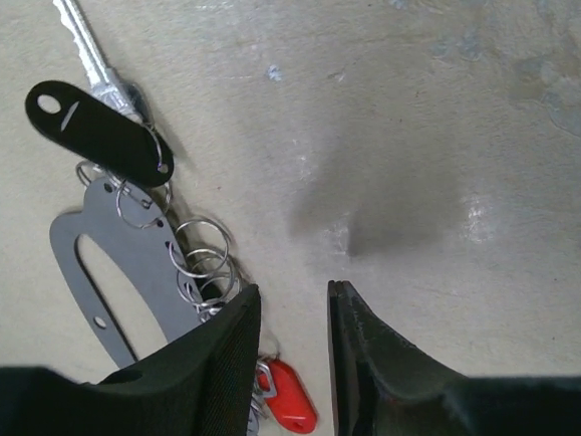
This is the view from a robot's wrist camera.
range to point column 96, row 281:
21.2 cm
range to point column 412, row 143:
13.2 cm
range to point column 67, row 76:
16.1 cm
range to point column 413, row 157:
13.4 cm
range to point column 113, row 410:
4.4 cm
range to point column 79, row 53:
15.4 cm
